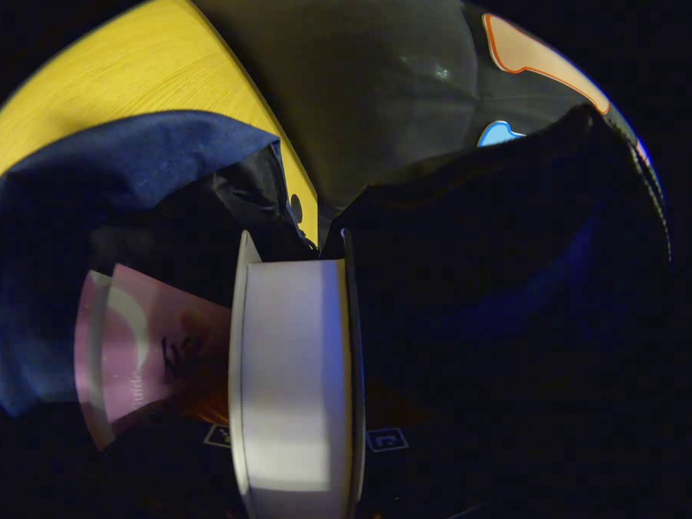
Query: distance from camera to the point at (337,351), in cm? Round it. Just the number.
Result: 7
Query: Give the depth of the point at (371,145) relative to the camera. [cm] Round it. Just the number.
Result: 38
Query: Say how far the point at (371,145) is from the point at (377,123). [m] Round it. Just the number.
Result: 0.06
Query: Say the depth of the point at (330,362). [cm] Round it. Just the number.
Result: 7
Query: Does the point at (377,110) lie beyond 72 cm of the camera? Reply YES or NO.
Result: NO
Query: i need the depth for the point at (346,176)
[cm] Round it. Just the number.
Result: 47
